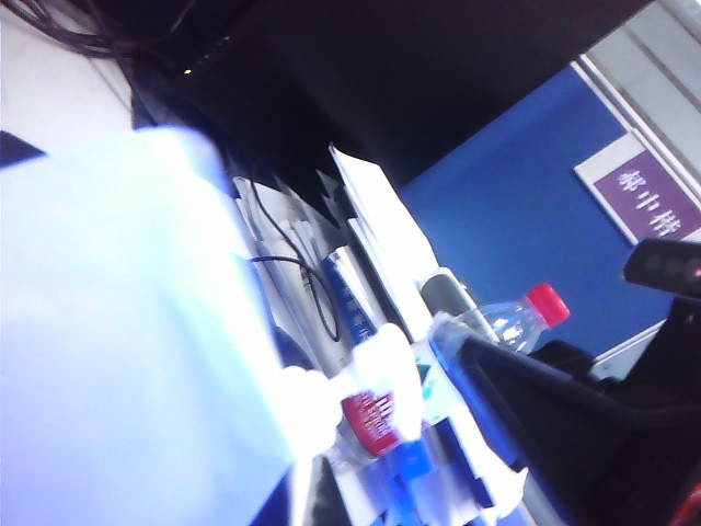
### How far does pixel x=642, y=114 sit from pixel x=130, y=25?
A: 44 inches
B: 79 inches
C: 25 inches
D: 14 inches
C

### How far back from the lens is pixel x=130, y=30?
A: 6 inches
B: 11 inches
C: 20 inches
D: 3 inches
C

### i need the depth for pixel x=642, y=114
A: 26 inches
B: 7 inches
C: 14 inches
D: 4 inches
A

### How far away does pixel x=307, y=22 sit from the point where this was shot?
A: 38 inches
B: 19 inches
B

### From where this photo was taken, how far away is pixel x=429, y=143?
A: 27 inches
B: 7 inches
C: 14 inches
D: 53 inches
A

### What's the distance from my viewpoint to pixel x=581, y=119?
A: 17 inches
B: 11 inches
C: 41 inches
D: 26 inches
D

